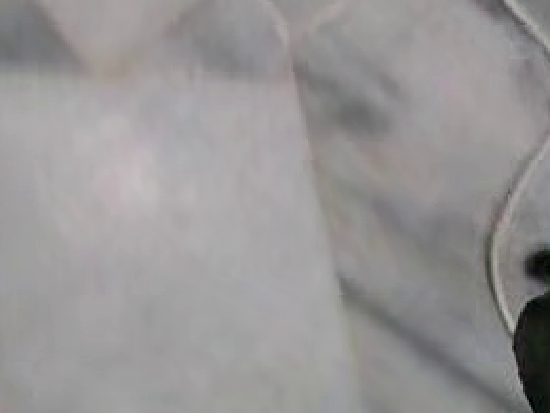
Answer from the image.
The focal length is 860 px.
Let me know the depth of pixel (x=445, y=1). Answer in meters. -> About 0.758 meters.
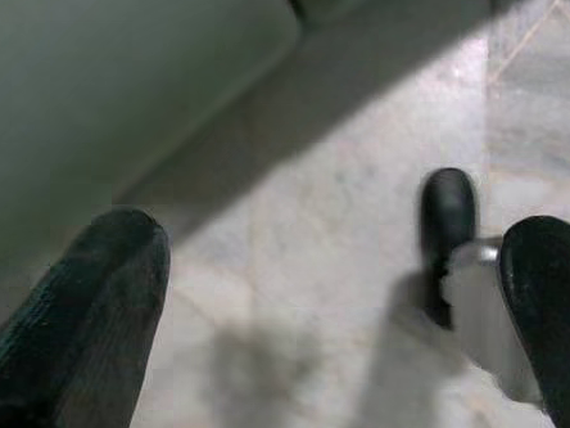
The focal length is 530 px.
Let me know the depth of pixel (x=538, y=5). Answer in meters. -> About 0.601 meters.
